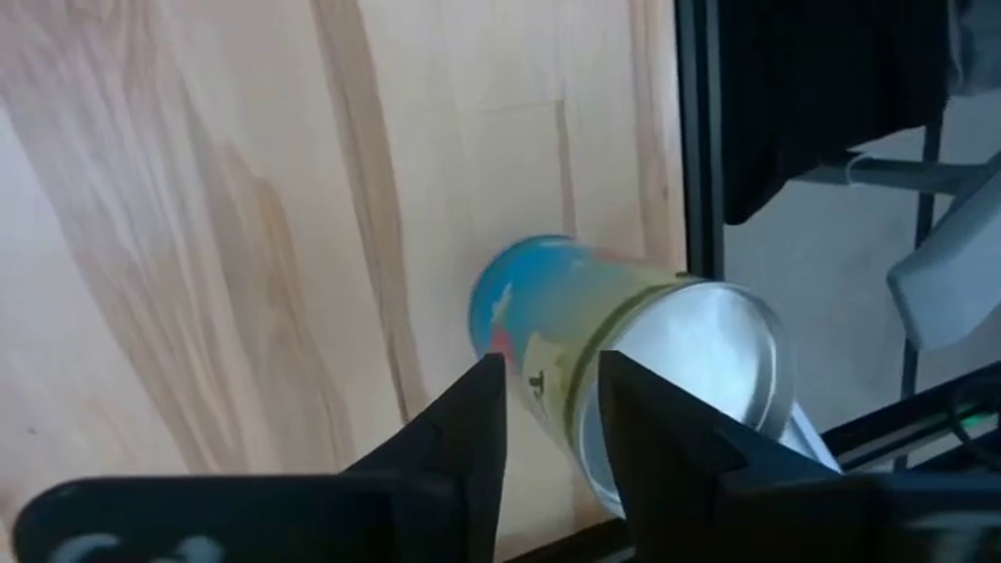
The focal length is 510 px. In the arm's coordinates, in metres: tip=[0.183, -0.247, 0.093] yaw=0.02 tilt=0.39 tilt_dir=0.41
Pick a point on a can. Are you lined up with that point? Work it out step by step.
Can: at (571, 302)
Going straight down, the gripper lands at: (443, 289)
Gap right in the picture ≈ 0.019 m
Gap up in the picture ≈ 0.009 m (measured parallel to the ground, though from here the point appears below the landing spot)
Picture right, in the arm's axes = (cos(yaw), sin(yaw)) = (cos(0.02), sin(0.02)) = (1.000, 0.020)
Picture up, in the arm's axes = (-sin(yaw), cos(yaw)) = (-0.020, 1.000)
Move = gap right × picture right + gap up × picture up = 0.019 × (1.000, 0.020) + 0.009 × (-0.020, 1.000) = (0.019, 0.009) m
Goal = tip + move = (0.183, -0.247) + (0.019, 0.009) = (0.202, -0.238) m
Distance to move = √(0.019² + 0.009²) = 0.021 m
Lined up (within 0.02 m)? 0.021 ≥ 0.02, so no
